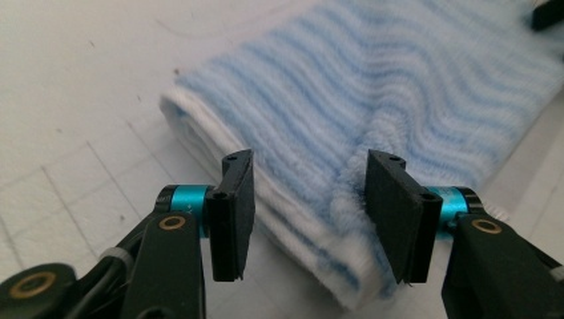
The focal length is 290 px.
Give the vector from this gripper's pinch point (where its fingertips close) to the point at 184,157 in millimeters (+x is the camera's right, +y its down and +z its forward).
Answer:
(-54, -8, 18)

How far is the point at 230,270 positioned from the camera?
0.240 feet

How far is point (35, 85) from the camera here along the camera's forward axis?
15.0cm

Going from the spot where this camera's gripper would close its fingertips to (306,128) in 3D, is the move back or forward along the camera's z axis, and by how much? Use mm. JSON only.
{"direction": "forward", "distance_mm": 20}

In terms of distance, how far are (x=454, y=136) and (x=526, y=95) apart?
2.63 inches

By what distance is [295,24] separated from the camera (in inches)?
6.94

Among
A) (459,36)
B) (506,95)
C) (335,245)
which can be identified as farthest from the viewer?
(459,36)

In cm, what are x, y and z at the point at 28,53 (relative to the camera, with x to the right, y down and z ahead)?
(-14.4, -6.0, 16.3)

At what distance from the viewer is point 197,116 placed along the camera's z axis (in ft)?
0.383

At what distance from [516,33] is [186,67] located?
0.229 meters

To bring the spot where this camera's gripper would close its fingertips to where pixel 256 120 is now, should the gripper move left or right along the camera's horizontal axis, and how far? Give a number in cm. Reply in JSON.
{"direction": "left", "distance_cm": 2.1}

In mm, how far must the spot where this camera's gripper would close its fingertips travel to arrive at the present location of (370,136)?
41

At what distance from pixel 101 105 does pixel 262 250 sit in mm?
112

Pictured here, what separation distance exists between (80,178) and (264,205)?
0.275ft

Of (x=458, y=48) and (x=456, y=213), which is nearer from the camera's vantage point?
(x=456, y=213)

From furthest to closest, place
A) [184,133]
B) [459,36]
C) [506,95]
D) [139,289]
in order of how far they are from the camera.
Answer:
1. [459,36]
2. [506,95]
3. [184,133]
4. [139,289]

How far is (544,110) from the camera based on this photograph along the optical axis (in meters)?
0.178

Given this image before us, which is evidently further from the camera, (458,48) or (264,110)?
(458,48)

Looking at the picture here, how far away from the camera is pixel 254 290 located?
10.8 centimetres

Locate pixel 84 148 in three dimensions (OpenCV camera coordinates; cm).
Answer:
(-9.2, -0.5, 13.3)

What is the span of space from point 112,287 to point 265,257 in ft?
0.211

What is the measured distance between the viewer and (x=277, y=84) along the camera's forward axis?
0.490ft

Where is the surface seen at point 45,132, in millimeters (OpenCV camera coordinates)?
(-112, -13, 136)

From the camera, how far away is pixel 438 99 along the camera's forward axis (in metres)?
0.163

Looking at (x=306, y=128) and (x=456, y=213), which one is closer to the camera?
(x=456, y=213)

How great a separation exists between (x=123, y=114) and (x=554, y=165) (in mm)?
230

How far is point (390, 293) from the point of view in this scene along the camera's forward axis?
9.7 cm
